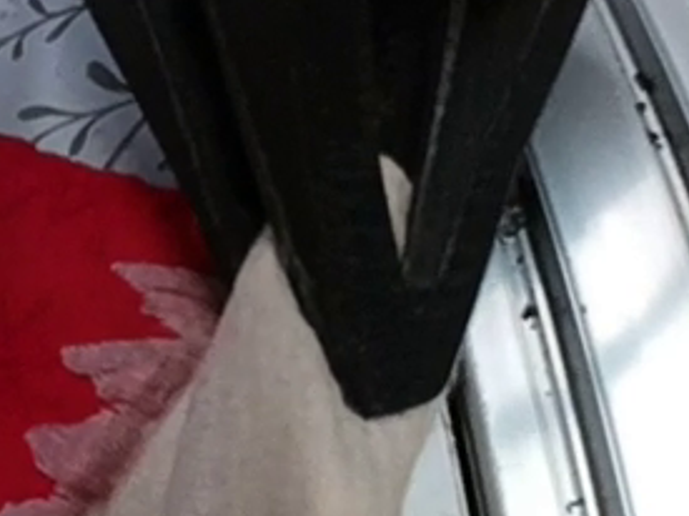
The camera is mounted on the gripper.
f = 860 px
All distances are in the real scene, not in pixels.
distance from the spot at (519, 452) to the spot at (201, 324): 4.9 centimeters
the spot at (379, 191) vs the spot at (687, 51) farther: the spot at (687, 51)
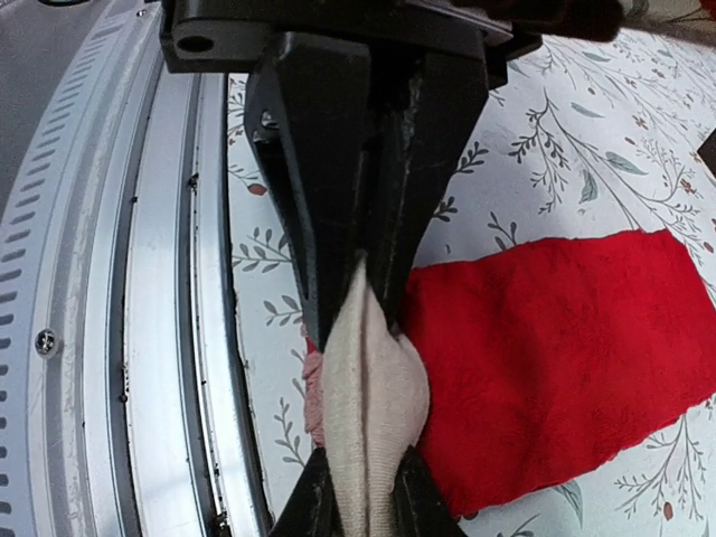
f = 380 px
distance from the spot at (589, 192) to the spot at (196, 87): 21.7 centimeters
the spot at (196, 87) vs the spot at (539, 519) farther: the spot at (196, 87)
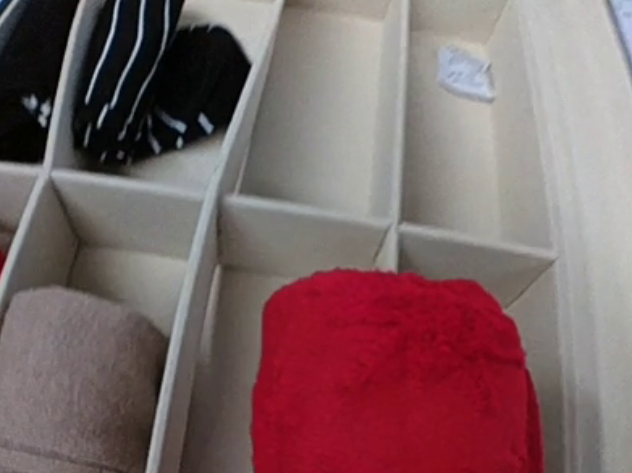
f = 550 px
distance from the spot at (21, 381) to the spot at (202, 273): 6.5 centimeters
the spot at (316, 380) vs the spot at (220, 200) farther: the spot at (220, 200)
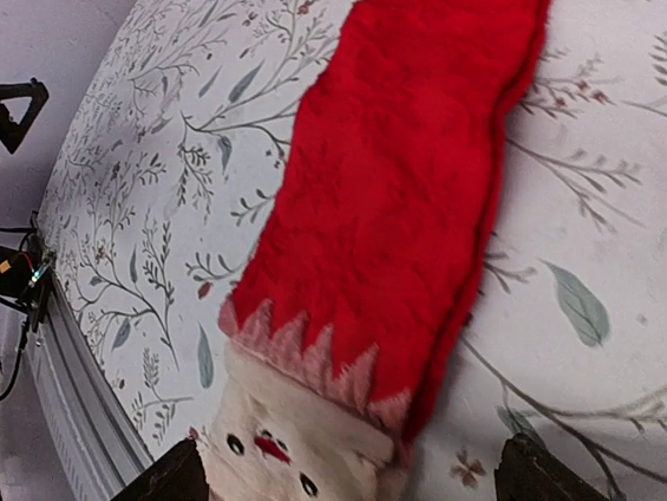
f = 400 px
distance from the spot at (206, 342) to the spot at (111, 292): 13.1 centimeters
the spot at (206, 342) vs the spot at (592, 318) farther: the spot at (206, 342)
